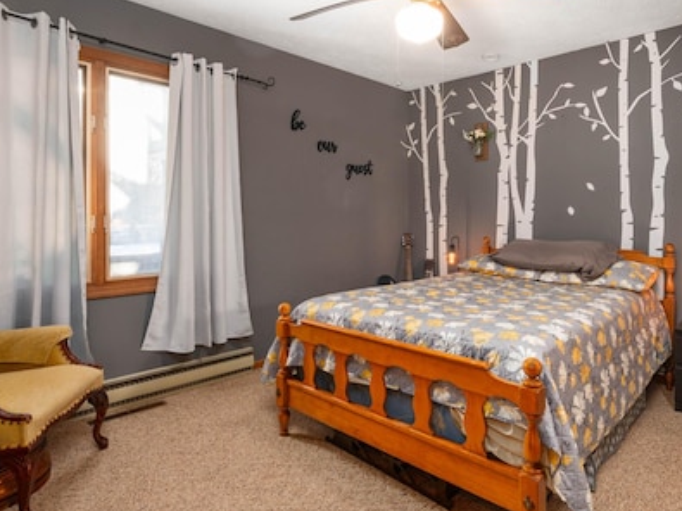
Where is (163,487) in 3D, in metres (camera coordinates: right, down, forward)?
(-0.78, 1.05, 2.40)

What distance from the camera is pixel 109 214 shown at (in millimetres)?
3319

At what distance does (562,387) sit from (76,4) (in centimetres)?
347

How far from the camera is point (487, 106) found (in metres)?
4.17

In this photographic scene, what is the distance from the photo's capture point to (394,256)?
16.4ft

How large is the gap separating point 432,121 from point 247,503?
12.4ft

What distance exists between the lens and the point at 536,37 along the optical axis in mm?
3249

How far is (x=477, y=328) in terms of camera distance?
2.00 metres

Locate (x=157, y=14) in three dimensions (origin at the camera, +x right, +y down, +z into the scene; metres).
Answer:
(-1.24, -1.69, 3.33)

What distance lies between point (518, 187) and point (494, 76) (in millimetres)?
1094

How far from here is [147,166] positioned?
3428mm

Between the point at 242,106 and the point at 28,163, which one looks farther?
the point at 242,106

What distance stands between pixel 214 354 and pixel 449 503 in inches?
87.3

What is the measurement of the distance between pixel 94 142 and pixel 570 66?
360 centimetres

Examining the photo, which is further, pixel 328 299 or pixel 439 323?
pixel 328 299

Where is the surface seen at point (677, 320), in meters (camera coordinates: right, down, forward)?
(2.45, 0.48, 3.06)

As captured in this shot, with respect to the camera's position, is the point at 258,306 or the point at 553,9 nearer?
the point at 553,9

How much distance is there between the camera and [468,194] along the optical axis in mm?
4427

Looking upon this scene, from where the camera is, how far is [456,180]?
453 cm

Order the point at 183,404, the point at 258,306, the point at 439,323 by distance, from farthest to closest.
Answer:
the point at 258,306, the point at 183,404, the point at 439,323

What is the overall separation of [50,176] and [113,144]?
1.58 feet

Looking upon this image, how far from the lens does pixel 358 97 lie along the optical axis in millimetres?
4529

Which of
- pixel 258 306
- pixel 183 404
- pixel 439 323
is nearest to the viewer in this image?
pixel 439 323
